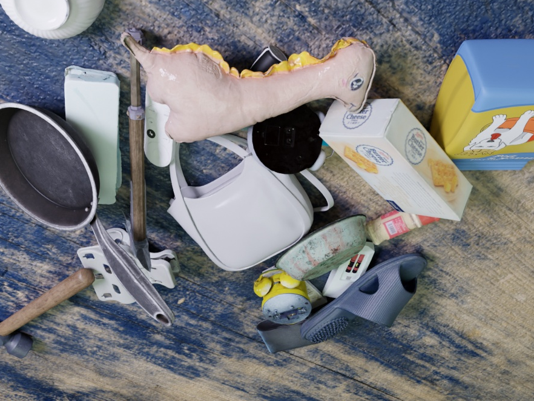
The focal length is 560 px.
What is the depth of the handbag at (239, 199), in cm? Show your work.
Edge pixels: (175, 143), (283, 250)
Physical size parallel to the image plane ~ 21.7 cm
Size in pixels = sqrt((283 - 175)**2 + (250 - 143)**2) = 152 px
Distance from the camera = focal length * physical size / size in pixels = 560 * 21.7 / 152 = 79.9 cm
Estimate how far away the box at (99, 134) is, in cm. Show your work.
Edge pixels: (96, 69), (99, 203)
Physical size parallel to the image plane ~ 17.8 cm
Size in pixels = sqrt((99 - 96)**2 + (203 - 69)**2) = 134 px
Distance from the camera = focal length * physical size / size in pixels = 560 * 17.8 / 134 = 74.4 cm
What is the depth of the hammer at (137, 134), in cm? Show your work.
Edge pixels: (131, 28), (140, 264)
Physical size parallel to the image plane ~ 30.4 cm
Size in pixels = sqrt((140 - 131)**2 + (264 - 28)**2) = 236 px
Distance from the camera = focal length * physical size / size in pixels = 560 * 30.4 / 236 = 72.1 cm
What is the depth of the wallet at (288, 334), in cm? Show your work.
Edge pixels: (256, 326), (313, 343)
Physical size parallel to the image plane ~ 11.3 cm
Size in pixels = sqrt((313 - 256)**2 + (343 - 326)**2) = 59 px
Distance from the camera = focal length * physical size / size in pixels = 560 * 11.3 / 59 = 107.3 cm
